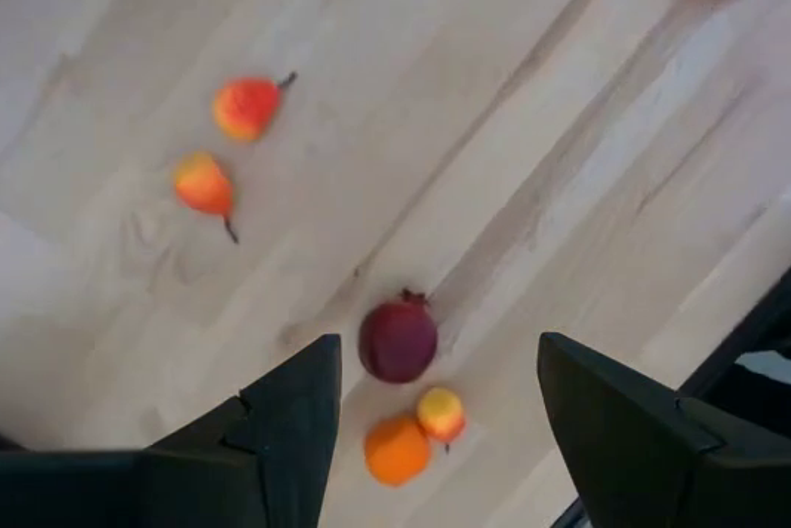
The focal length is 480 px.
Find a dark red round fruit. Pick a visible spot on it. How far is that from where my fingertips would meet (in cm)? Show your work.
Where the fingertips would meet: pixel (437, 349), depth ~ 11.0 cm
Dark red round fruit: pixel (400, 338), depth ~ 27.9 cm
Forward = object depth - fingertip depth = 27.9 - 11.0 = 16.9 cm
Right of the fingertips ~ -0.6 cm
Down from the fingertips ~ 2.3 cm
Total distance = sqrt(forward**2 + right**2 + down**2) = sqrt(16.9**2 + (-0.6)**2 + 2.3**2) = 17.1 cm
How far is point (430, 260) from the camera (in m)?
0.305
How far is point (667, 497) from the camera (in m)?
0.063
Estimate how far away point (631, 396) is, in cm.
7.3
